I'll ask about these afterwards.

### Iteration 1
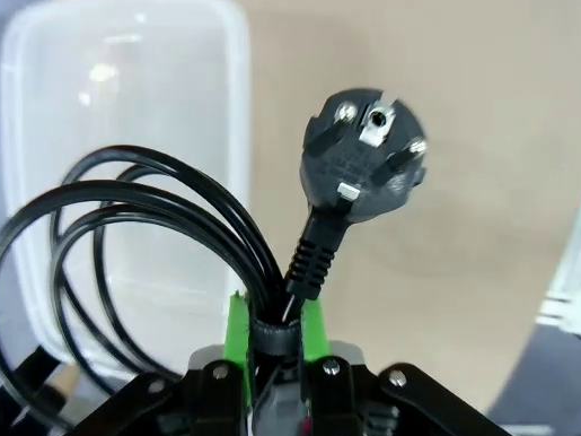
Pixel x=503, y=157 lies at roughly 35.7 centimetres from the camera.
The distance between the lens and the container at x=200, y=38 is 34.8 centimetres.
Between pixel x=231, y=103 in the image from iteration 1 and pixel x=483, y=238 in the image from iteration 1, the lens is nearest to pixel x=231, y=103 in the image from iteration 1.

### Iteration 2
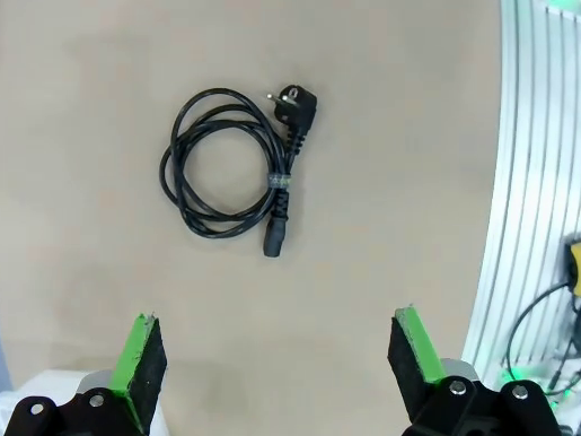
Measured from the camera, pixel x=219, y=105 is 38.4 centimetres away.
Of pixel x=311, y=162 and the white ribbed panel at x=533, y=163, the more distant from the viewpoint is the white ribbed panel at x=533, y=163.

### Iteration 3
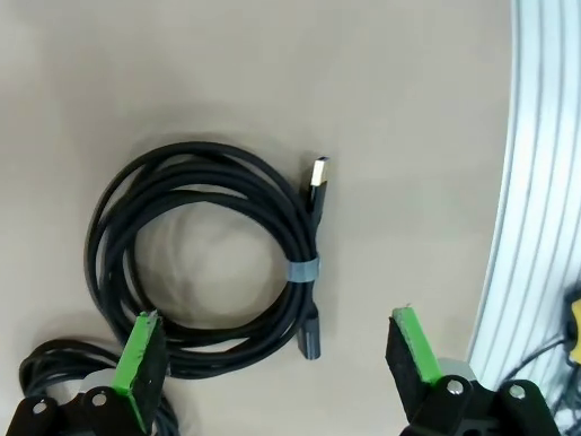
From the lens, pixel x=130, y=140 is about 19.6 centimetres away.
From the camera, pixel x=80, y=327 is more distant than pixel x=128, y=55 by 4.7 centimetres.
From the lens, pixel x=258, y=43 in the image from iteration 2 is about 37.1 centimetres away.

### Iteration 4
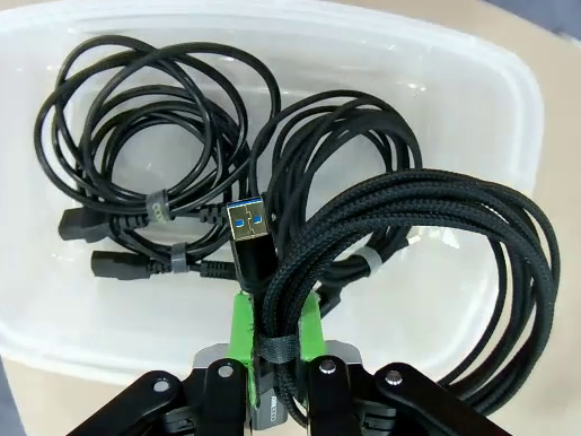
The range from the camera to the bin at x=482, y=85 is 19.4 centimetres.
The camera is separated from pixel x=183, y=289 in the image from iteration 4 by 30.6 centimetres.
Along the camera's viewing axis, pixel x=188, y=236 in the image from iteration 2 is 41.2 centimetres out.
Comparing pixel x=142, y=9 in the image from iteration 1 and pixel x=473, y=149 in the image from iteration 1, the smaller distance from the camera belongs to pixel x=142, y=9 in the image from iteration 1.
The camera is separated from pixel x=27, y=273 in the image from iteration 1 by 32.7 centimetres.
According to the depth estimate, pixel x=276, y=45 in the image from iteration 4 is 23.4 centimetres from the camera.
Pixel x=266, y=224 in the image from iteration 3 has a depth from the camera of 20.0 centimetres.
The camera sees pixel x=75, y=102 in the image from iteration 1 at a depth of 35.5 centimetres.
